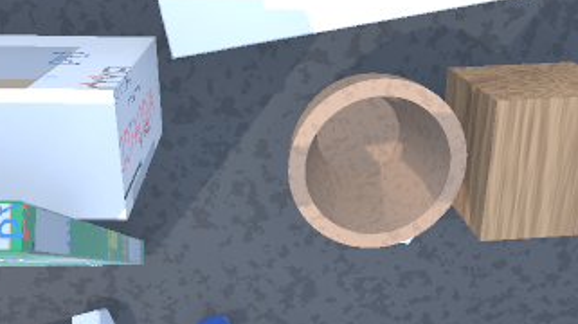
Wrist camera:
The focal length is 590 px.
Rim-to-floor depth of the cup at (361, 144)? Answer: 3 centimetres
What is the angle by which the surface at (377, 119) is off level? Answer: 0°
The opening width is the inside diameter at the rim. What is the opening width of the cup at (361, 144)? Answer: 4 centimetres
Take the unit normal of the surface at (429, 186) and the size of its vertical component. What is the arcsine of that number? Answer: 7°
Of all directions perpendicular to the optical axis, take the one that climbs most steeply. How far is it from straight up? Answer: 69°
